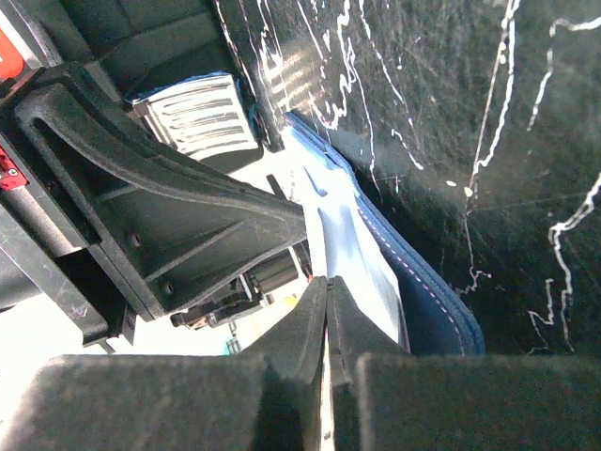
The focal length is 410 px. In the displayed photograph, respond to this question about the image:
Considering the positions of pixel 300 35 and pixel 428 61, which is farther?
pixel 300 35

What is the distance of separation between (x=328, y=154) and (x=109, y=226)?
0.086m

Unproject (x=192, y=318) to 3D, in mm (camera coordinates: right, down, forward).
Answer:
(-103, 90, 400)

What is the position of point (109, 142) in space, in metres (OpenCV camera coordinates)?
(-0.068, -0.030, 0.151)

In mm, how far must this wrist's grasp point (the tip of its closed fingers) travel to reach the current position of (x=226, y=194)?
60

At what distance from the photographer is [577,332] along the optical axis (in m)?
0.060

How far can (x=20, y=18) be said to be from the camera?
24.8 cm

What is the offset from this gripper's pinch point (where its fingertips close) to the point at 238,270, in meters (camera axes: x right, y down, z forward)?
(-0.039, 0.000, 0.045)

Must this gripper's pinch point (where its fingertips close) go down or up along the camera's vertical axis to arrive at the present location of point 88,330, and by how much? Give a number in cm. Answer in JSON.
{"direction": "down", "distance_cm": 2.0}

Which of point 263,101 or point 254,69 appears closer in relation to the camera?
point 254,69

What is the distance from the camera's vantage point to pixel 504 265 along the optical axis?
0.072 m

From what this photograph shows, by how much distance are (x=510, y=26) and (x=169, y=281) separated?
0.174 metres

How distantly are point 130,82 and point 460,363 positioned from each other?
12.49 inches

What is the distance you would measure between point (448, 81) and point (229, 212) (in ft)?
0.431

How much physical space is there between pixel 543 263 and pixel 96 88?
17.2cm

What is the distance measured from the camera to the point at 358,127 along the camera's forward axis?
115 millimetres

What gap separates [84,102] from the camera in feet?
0.513

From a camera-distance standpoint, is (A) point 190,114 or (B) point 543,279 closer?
(B) point 543,279

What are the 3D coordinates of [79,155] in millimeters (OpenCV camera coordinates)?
(-77, -25, 149)

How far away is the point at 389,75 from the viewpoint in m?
0.083

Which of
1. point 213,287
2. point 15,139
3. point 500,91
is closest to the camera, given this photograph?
point 500,91

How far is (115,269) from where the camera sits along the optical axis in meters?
0.164

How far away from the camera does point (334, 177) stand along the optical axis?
0.143 m

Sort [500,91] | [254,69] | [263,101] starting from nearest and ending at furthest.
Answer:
1. [500,91]
2. [254,69]
3. [263,101]

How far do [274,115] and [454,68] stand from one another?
0.652ft

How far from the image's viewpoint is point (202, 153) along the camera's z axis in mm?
343

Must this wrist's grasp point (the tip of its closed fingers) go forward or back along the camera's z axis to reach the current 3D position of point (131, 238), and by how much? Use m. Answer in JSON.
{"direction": "forward", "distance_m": 0.020}
